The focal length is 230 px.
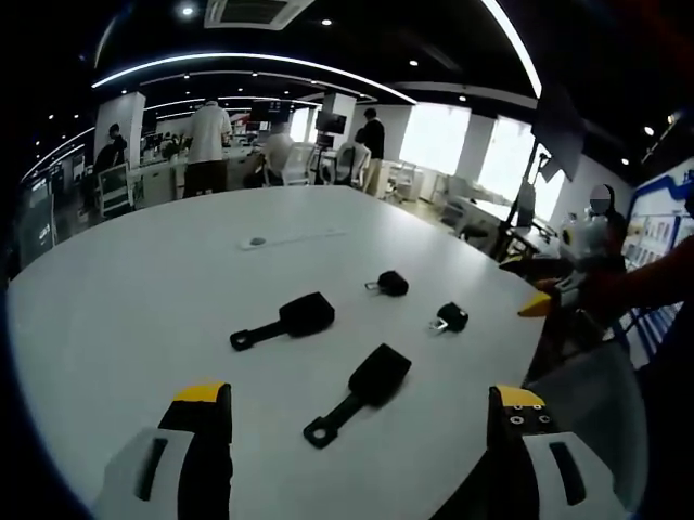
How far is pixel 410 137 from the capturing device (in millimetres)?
4063

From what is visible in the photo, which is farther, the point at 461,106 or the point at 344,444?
the point at 461,106

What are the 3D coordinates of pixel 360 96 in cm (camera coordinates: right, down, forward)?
(6.0, -453.1, 442.6)

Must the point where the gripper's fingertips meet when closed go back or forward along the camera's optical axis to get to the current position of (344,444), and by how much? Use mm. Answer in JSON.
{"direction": "forward", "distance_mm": 81}

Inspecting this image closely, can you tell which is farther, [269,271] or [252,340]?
[269,271]

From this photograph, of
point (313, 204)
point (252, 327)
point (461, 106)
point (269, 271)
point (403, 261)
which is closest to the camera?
point (252, 327)

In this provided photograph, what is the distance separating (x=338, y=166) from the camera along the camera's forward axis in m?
2.713

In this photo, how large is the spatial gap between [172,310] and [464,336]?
0.506 meters

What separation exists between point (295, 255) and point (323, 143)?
11.054 ft

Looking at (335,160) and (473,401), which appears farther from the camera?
(335,160)

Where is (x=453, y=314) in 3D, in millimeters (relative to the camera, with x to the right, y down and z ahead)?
(173, 66, 388)

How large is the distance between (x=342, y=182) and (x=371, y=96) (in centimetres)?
346.4

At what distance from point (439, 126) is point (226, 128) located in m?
3.708

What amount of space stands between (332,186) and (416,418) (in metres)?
1.152

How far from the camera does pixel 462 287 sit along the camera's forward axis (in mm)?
511

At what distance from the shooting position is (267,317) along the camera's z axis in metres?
0.329

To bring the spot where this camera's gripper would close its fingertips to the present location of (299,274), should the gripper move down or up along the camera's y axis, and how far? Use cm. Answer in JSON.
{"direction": "up", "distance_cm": 6.6}

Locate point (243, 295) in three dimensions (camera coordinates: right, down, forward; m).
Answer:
(-0.197, 0.029, 0.360)

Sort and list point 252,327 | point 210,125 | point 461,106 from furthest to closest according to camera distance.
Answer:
point 461,106 > point 210,125 > point 252,327

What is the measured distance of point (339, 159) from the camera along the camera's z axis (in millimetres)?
2684

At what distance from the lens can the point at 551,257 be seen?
0.915 ft

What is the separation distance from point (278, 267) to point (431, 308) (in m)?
0.315

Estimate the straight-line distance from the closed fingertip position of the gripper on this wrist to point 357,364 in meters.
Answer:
0.186

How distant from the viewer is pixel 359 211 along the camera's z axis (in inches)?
33.43

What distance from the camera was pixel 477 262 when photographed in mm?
661

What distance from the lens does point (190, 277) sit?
1.184ft

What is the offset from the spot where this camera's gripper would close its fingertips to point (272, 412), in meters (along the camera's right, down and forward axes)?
(-0.098, 0.090, 0.096)
